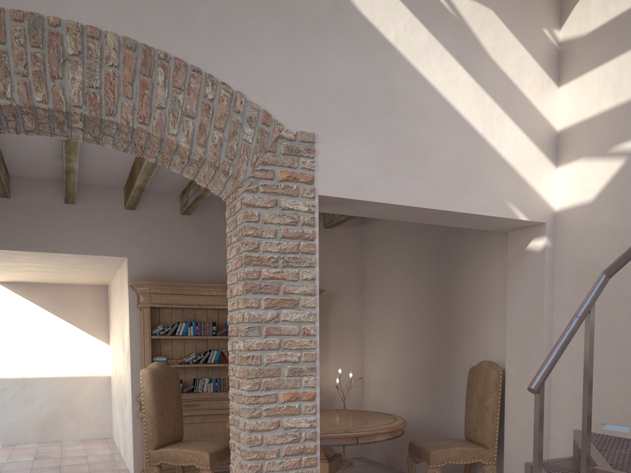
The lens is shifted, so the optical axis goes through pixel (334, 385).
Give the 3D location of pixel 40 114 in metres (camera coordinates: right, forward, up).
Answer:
(-1.40, 2.67, 1.30)

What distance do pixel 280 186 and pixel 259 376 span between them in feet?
3.51

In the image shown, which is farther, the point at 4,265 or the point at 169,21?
the point at 4,265

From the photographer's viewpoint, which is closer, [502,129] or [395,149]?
[395,149]

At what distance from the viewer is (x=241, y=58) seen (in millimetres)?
2998

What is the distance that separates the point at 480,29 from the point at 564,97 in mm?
779

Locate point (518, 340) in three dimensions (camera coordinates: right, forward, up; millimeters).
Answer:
(1415, 4294, 349)

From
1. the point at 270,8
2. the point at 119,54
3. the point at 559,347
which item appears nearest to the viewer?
the point at 559,347

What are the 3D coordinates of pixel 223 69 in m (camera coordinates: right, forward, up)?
(-0.59, 2.96, 1.68)

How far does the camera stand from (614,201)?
3614 millimetres

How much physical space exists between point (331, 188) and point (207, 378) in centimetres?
313

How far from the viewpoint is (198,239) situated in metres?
5.81

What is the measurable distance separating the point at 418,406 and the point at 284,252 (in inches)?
117

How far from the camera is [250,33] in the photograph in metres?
3.01

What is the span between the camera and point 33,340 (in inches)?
307

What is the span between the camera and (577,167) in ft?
12.7

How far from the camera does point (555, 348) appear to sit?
254 cm

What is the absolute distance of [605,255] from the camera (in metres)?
3.68

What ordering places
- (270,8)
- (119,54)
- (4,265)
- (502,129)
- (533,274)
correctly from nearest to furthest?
(119,54), (270,8), (502,129), (533,274), (4,265)

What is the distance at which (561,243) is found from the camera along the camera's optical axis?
4.01 meters

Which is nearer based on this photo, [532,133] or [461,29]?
[461,29]

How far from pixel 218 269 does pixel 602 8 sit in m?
3.94

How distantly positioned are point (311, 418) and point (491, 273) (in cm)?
230
